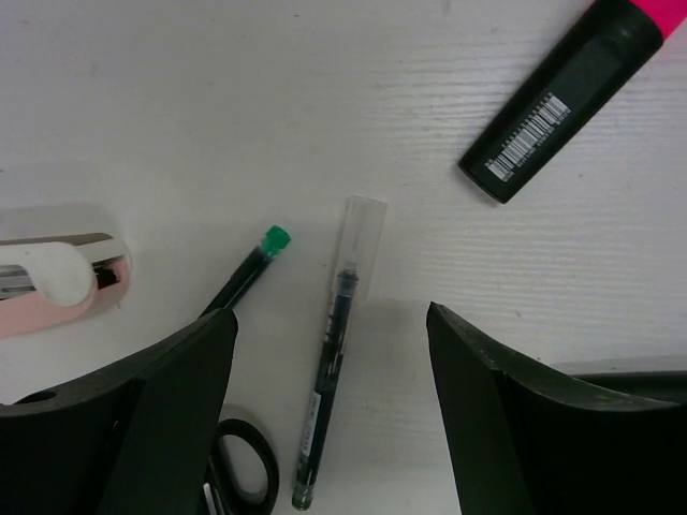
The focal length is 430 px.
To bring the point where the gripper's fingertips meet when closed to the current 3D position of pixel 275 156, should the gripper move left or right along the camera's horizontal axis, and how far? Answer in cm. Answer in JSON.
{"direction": "left", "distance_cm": 2.3}

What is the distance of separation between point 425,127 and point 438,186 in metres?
0.023

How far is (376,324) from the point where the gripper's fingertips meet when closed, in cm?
3.6

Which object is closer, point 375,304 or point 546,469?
point 546,469

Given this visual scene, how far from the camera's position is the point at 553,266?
0.168 meters

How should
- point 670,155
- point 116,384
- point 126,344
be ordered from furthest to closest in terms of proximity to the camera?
1. point 126,344
2. point 670,155
3. point 116,384

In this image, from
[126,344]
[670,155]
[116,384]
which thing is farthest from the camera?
[126,344]

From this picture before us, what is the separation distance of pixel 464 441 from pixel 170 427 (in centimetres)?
7.0

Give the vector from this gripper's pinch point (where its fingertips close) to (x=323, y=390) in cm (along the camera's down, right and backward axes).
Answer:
(3.6, -0.4, -3.0)

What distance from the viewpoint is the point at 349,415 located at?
0.187m

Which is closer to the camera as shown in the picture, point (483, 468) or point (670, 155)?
point (483, 468)

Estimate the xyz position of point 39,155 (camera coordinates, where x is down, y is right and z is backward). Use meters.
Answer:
(-0.046, -0.134, -0.183)

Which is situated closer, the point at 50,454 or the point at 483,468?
the point at 50,454

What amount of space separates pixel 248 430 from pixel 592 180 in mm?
175

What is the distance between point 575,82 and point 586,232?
5.6 cm

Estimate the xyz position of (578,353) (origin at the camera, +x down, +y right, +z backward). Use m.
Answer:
(0.038, 0.095, -0.172)

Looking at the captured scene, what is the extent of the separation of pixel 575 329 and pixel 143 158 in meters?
0.193

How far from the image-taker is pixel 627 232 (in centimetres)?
16.3

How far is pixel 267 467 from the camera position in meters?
0.188

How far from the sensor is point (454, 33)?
158mm

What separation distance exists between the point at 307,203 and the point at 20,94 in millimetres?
132

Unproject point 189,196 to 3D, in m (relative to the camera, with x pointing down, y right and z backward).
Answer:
(-0.027, -0.066, -0.179)

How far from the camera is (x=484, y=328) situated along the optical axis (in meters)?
0.175

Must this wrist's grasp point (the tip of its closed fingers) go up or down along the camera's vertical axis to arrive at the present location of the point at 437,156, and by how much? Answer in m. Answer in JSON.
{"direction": "up", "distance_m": 0.060}

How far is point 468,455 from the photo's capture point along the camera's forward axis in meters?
0.100

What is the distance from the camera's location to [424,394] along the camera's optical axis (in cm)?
18.2

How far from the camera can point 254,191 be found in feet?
0.576
